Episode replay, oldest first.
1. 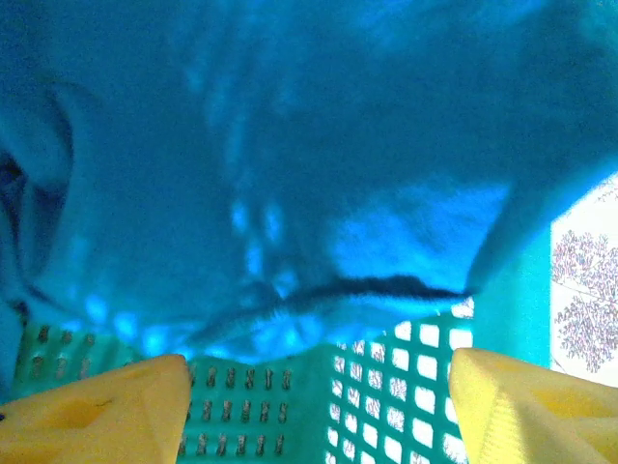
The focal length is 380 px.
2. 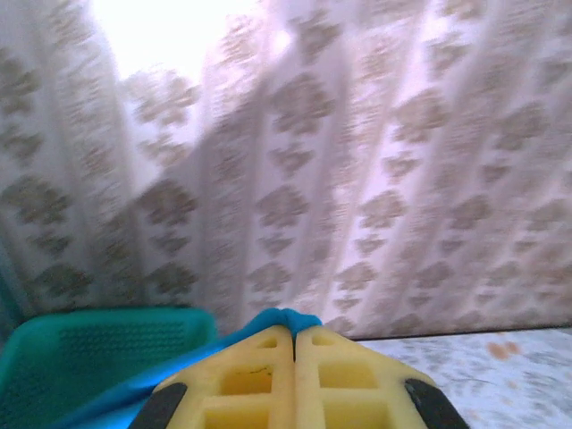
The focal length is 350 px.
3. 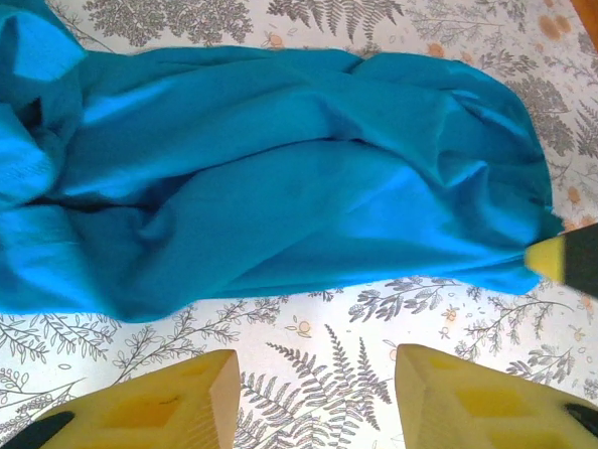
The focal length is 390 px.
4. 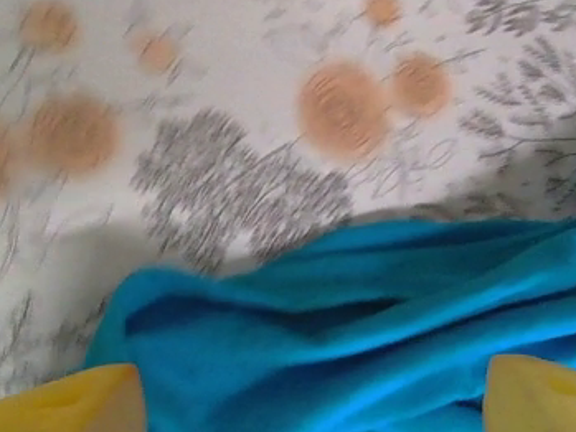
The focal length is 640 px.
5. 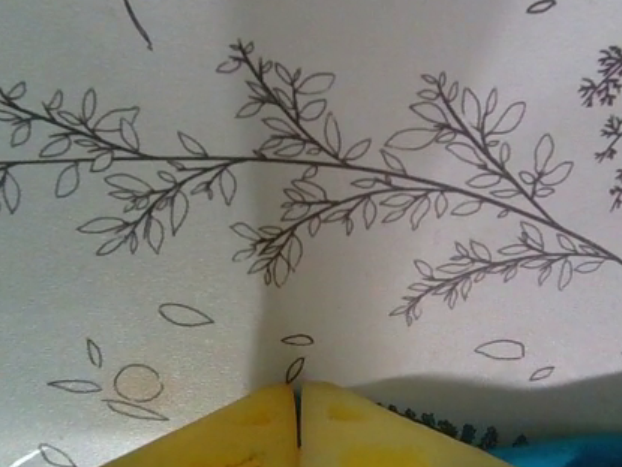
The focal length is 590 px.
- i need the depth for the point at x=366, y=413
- ~0.081 m.
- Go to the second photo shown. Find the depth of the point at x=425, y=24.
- ~0.336 m.
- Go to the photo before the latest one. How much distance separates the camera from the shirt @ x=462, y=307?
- ~0.219 m.
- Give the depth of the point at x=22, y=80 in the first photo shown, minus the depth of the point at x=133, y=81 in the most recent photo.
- 0.074 m.
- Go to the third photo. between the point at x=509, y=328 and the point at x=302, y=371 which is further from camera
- The point at x=509, y=328.
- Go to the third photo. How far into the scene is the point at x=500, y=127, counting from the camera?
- ~0.348 m.
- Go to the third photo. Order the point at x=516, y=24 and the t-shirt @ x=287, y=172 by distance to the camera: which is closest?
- The t-shirt @ x=287, y=172.
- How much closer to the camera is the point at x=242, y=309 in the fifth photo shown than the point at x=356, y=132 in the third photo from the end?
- 0.167 m.
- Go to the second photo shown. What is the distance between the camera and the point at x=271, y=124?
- ~0.376 m.
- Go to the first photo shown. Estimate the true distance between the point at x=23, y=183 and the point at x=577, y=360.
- ~0.306 m.
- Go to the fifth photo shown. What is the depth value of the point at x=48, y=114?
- ~0.075 m.
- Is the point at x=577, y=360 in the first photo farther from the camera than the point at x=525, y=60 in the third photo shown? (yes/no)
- No.
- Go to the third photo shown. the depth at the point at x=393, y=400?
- ~0.271 m.
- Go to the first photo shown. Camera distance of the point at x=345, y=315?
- ~0.118 m.
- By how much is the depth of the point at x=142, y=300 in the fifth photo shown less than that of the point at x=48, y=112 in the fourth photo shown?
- 0.131 m.
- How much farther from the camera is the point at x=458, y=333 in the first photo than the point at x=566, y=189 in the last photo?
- 0.027 m.
